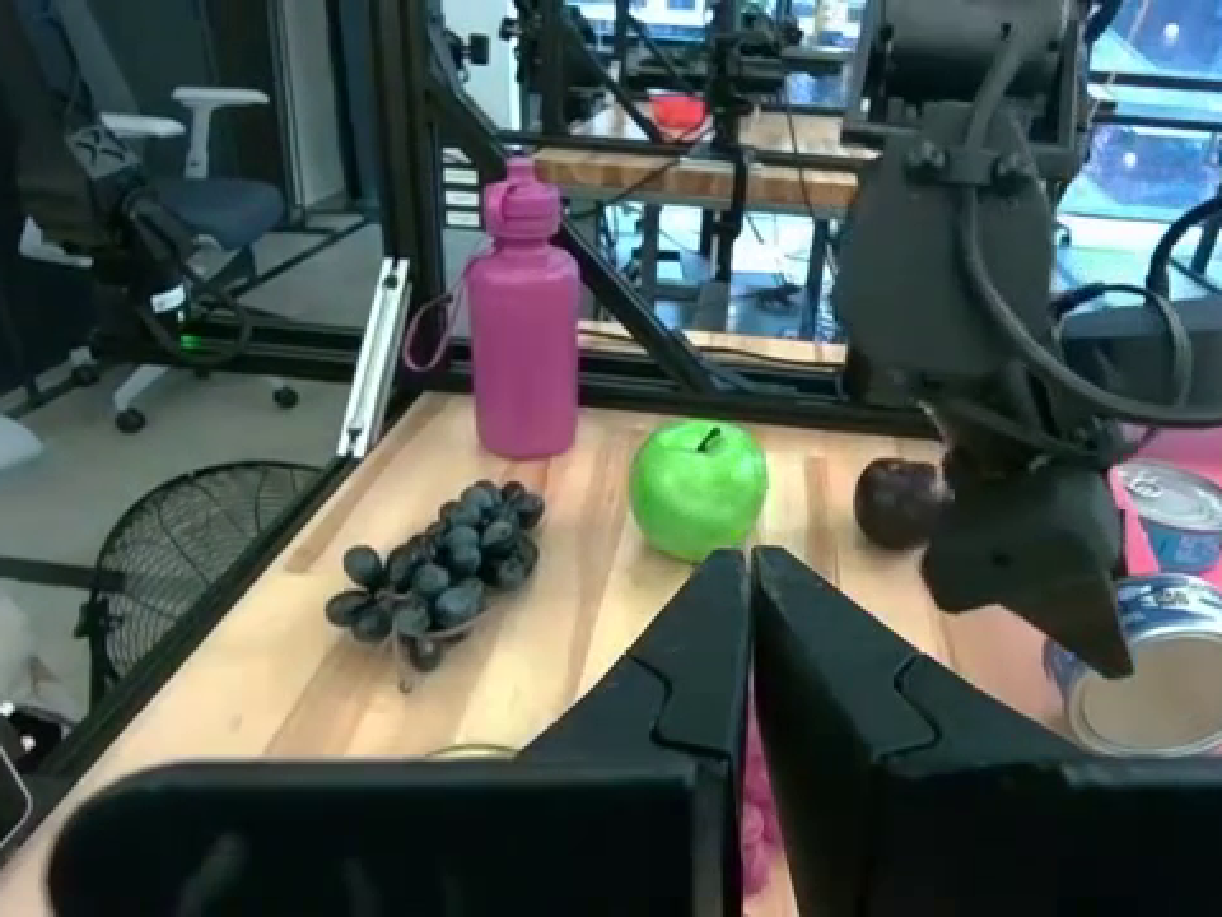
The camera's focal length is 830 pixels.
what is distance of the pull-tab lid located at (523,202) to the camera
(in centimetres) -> 50.9
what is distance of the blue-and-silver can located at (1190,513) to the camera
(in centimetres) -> 50.4
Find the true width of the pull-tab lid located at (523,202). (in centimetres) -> 4.3
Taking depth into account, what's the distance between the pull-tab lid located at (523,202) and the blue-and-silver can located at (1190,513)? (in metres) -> 0.450
